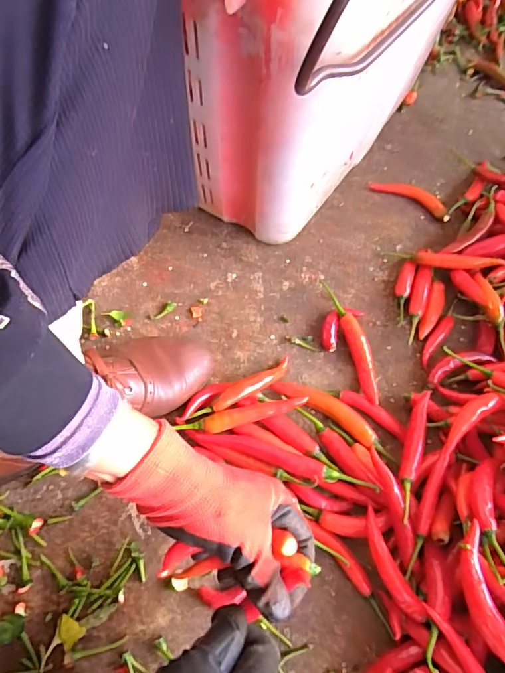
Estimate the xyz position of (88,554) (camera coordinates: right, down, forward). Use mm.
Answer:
(-150, 199, 421)

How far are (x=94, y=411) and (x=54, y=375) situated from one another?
0.03 metres

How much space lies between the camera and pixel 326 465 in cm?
44.2

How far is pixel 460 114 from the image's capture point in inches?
27.59

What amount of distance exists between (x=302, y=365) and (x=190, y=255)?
0.633ft

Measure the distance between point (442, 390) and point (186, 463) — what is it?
1.048 feet

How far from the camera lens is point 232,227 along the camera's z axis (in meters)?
0.59

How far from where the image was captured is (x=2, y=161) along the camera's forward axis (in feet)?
0.77

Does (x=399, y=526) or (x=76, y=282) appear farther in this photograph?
(x=399, y=526)

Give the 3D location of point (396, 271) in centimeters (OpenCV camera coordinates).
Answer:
(17.8, -8.1, 57.2)

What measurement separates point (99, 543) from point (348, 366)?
0.31 metres

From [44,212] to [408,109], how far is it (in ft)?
2.06

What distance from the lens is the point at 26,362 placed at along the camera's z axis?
9.50 inches

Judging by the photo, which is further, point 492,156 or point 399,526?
point 492,156

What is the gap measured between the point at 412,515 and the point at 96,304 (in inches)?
15.60

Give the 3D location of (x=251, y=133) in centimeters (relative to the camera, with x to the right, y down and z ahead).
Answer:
(-0.1, -18.9, 43.0)

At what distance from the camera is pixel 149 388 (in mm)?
431

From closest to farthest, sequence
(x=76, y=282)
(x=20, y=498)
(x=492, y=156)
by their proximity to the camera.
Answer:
(x=76, y=282), (x=20, y=498), (x=492, y=156)

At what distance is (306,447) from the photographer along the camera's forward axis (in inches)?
18.14

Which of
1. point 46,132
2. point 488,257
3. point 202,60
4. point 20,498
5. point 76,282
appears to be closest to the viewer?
point 46,132

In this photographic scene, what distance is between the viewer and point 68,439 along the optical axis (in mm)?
262

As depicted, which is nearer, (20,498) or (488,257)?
(20,498)

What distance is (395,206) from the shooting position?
2.007ft
